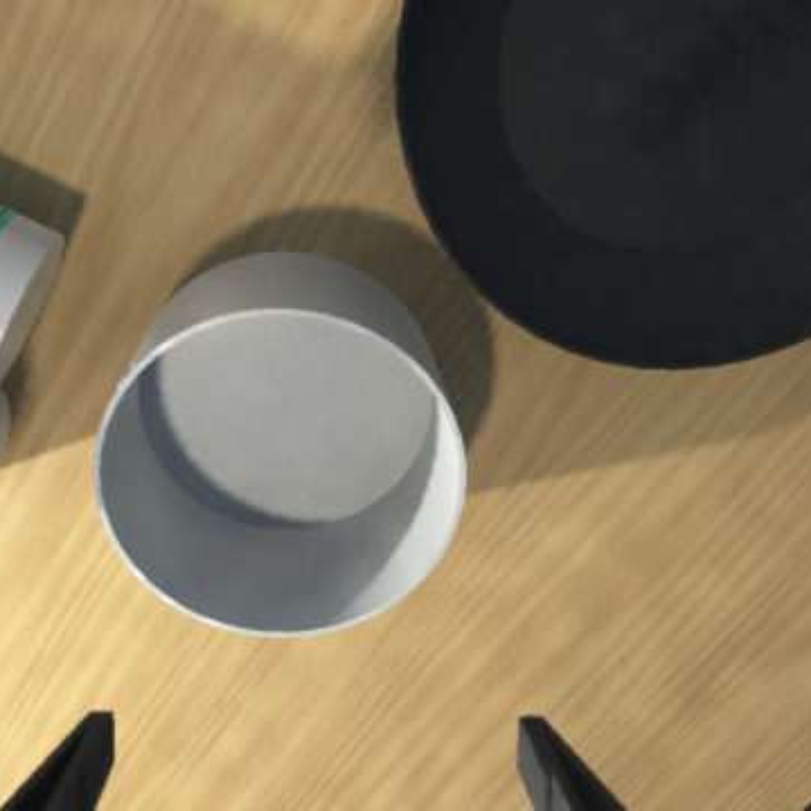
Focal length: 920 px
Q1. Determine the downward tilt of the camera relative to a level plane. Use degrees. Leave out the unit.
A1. 65

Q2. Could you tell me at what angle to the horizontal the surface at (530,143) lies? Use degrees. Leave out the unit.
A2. 0

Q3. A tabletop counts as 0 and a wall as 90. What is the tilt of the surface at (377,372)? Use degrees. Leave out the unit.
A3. 0

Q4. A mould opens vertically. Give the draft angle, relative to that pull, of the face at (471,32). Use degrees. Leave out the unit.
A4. 61

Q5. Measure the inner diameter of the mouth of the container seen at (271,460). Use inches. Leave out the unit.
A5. 4.5

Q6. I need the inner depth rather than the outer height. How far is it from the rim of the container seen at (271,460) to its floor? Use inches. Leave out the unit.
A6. 2.6

